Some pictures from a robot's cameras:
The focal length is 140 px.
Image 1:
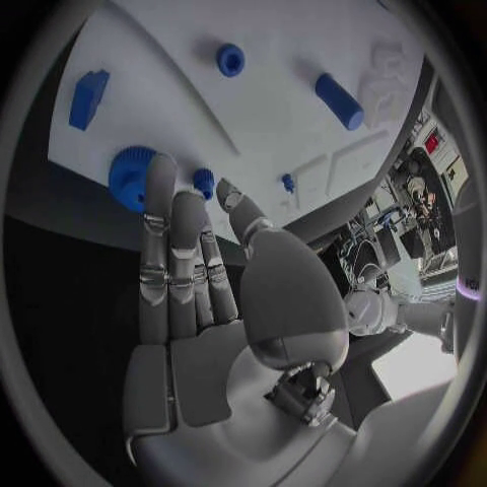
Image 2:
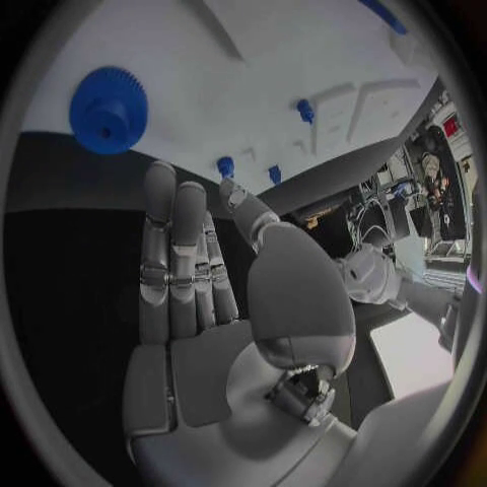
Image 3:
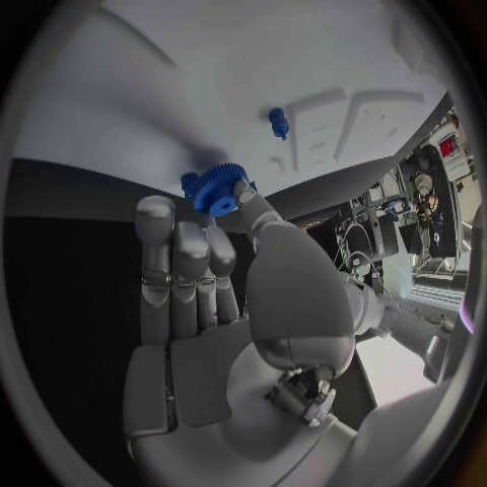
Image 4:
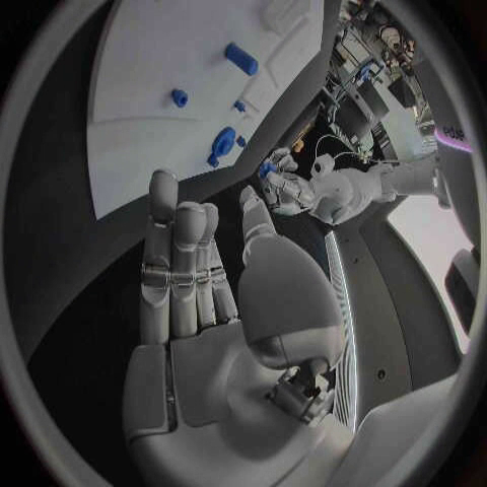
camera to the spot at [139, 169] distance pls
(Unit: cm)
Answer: approximately 13.9 centimeters
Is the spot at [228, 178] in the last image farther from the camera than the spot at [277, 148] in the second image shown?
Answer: yes
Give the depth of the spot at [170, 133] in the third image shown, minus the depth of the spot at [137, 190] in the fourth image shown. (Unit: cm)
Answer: -7.3 centimeters
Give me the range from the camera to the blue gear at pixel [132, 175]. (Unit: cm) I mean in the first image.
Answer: approximately 8.2 centimeters
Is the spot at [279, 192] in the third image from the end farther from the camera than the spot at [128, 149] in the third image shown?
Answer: yes
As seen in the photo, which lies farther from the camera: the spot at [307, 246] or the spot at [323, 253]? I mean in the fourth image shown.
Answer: the spot at [323, 253]
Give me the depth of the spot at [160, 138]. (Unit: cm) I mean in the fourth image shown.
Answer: approximately 13.2 centimeters
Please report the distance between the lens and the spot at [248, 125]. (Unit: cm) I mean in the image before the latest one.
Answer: approximately 10.0 centimeters
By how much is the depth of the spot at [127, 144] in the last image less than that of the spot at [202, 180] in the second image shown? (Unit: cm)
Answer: 10.2 centimeters
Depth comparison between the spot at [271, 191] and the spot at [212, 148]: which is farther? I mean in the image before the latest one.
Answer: the spot at [271, 191]
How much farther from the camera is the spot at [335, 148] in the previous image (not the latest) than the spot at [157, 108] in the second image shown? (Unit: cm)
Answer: 6.4 centimeters
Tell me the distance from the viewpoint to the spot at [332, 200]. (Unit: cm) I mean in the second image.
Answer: approximately 120.4 centimeters
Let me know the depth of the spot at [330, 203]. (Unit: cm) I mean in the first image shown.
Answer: approximately 30.2 centimeters
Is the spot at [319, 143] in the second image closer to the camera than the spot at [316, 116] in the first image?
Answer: no
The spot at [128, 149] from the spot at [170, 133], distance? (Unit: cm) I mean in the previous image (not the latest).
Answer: approximately 3.9 centimeters
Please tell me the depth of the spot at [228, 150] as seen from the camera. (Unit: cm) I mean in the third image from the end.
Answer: approximately 15.0 centimeters
